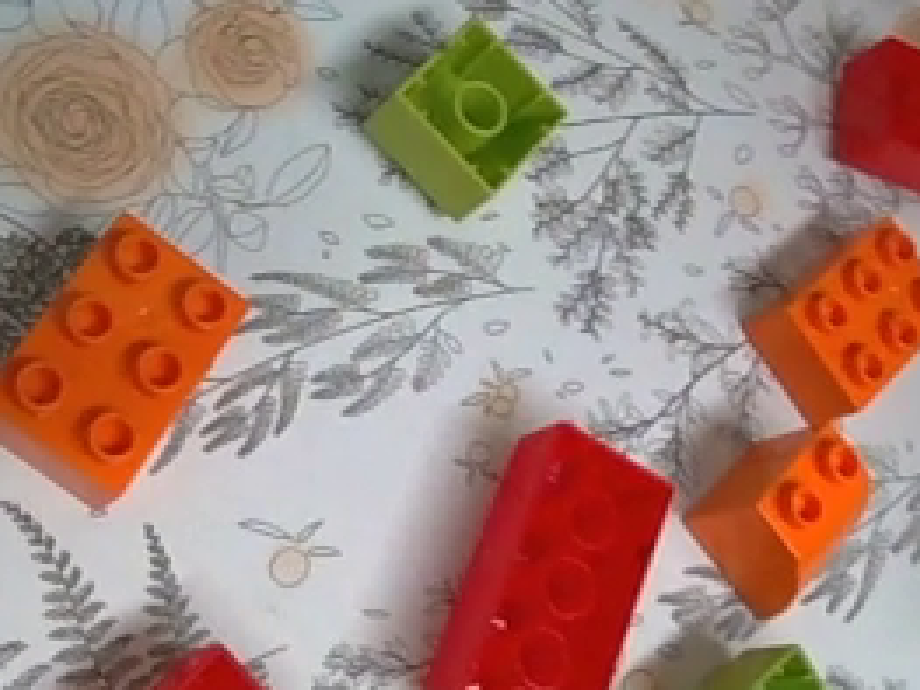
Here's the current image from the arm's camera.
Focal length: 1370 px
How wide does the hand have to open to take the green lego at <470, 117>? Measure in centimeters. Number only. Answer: 3.6
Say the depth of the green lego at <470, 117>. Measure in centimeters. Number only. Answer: 31.6
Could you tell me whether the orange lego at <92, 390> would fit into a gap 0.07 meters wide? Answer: Yes.
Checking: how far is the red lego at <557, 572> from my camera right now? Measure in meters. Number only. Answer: 0.286
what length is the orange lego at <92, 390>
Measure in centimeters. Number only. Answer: 5.0
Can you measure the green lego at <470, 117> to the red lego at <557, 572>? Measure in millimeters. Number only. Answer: 106
